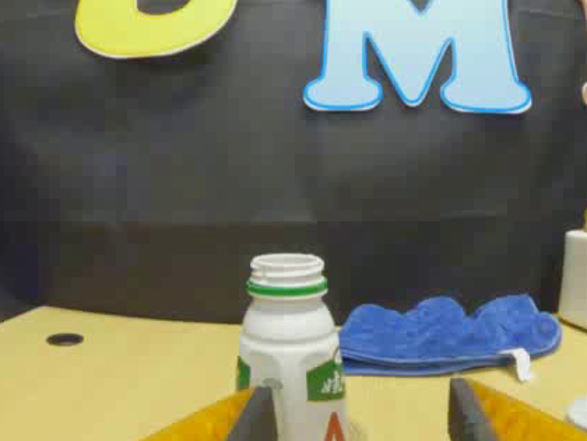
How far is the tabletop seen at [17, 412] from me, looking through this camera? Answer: It's 36.1 cm away.
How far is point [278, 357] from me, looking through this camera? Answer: It's 20.4 cm away.
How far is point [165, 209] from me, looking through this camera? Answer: It's 67.2 cm away.
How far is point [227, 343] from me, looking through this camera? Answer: It's 60.9 cm away.
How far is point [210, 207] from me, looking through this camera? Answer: It's 66.6 cm away.
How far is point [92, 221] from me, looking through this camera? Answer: It's 68.4 cm away.
